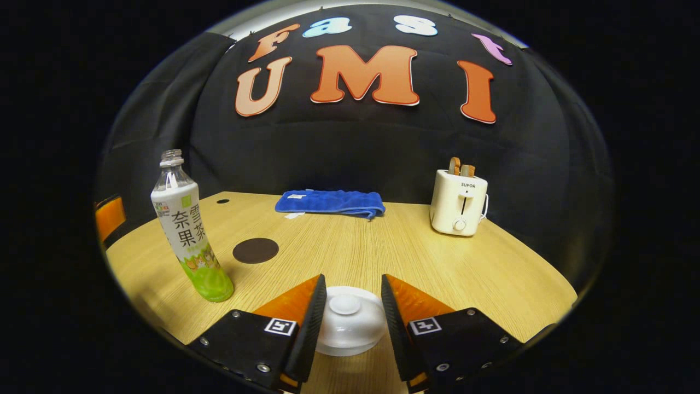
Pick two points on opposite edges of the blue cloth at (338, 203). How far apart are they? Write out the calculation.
Physical size ≈ 34.3 cm
Edges: (278, 200), (384, 206)
Apparent size = √((384 - 278)² + (206 - 200)²) = 106 px
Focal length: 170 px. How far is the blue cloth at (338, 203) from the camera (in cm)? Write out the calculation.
Depth = focal length · physical size / apparent size = 170 · 34.3 / 106 = 55.0 cm
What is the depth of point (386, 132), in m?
0.54
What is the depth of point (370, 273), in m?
0.25
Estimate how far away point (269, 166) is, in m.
0.64
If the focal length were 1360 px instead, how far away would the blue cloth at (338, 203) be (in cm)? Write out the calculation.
Depth = focal length · physical size / apparent size = 1360 · 34.3 / 106 = 440.1 cm
